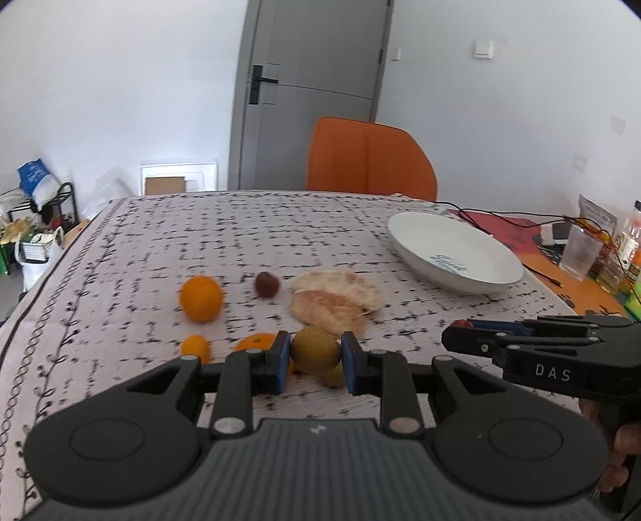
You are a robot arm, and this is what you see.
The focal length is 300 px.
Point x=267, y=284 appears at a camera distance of 27.3cm.
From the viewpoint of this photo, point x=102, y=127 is 122.1cm away.
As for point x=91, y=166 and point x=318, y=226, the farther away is point x=91, y=166.
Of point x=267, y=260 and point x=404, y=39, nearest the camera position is point x=267, y=260.
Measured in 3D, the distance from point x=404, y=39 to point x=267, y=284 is 178.6cm.
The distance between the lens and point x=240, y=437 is 5.6cm.
